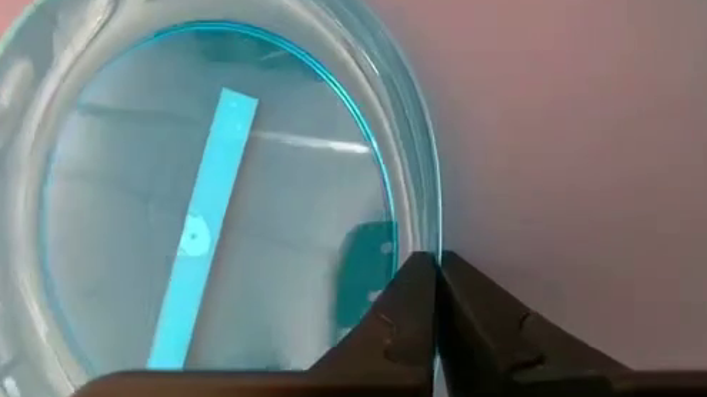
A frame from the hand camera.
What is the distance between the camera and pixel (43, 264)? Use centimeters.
16.7 cm.
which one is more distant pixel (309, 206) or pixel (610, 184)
Pixel (309, 206).
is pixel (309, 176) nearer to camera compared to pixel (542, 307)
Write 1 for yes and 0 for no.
0
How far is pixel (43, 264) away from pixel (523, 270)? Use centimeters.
16.0 cm.
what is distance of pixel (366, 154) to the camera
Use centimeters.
12.2 cm.
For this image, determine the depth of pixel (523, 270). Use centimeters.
10.3 cm.
